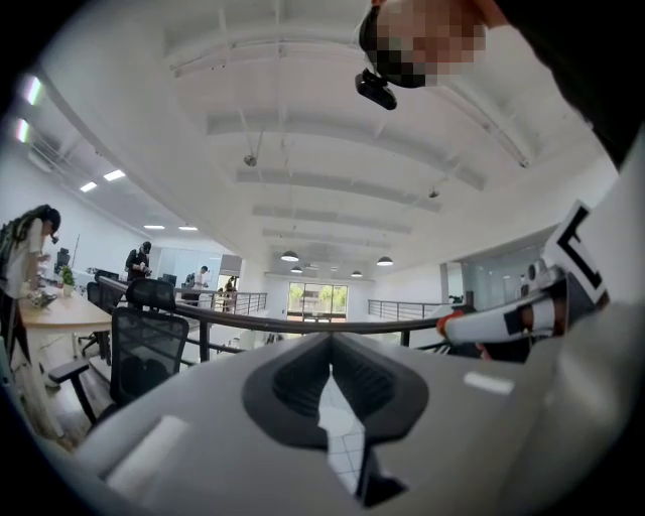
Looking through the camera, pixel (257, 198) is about 3.97m away.
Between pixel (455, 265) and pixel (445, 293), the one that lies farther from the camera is pixel (455, 265).
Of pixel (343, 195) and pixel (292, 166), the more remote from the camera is pixel (343, 195).
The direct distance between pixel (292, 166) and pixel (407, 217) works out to 3.73m.
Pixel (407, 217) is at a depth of 4.46m.
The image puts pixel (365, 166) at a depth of 2.83m.
